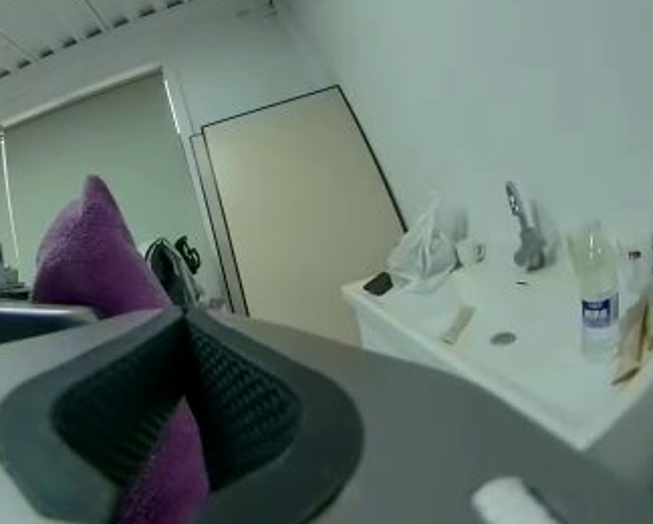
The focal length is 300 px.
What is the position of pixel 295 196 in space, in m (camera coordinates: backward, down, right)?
(-1.705, -0.355, -0.162)

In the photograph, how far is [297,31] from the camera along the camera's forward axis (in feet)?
6.229

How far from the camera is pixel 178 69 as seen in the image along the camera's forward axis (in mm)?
1804

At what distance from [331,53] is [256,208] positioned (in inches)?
43.13

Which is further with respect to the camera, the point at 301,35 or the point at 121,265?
the point at 301,35

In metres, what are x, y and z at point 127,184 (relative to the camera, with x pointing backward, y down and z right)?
(-1.996, -0.543, -1.525)

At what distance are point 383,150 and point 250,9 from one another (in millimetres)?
1605

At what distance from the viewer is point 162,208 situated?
209.9cm

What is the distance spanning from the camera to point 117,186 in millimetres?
1976

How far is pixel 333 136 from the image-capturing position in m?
1.770

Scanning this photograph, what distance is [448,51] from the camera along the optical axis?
938 millimetres

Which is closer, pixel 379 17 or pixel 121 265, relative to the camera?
pixel 121 265

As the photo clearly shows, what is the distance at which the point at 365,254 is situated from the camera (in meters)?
1.761

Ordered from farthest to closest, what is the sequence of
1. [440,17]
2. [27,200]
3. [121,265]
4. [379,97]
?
1. [27,200]
2. [379,97]
3. [440,17]
4. [121,265]

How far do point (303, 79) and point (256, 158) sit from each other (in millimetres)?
888

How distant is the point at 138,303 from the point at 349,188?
1722 millimetres

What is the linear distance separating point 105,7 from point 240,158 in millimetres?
1599

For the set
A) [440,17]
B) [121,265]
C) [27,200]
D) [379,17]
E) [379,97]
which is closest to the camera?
[121,265]

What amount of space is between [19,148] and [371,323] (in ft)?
10.046

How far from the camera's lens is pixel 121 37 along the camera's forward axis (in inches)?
62.30

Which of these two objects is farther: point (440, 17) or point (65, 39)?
point (65, 39)

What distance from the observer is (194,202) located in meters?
2.155

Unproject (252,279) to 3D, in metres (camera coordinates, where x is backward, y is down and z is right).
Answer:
(-1.644, 0.100, -0.377)
